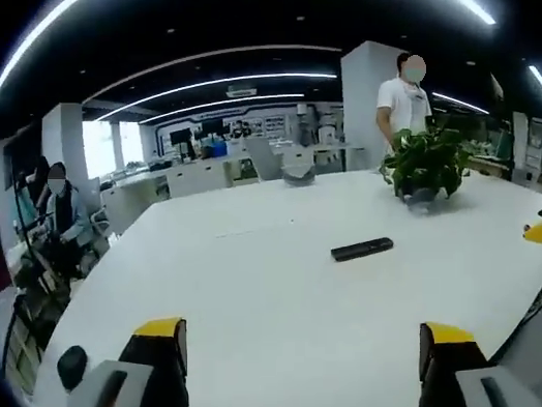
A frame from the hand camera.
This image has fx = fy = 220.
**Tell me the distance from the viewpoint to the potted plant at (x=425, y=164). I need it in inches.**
24.2 in

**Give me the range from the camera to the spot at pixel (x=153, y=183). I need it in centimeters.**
306.0 cm

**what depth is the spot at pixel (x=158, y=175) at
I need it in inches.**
101.4 in

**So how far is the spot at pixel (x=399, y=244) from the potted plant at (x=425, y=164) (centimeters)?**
37.5 cm

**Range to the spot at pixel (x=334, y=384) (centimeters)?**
18.5 cm

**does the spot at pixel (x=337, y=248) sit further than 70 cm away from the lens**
No

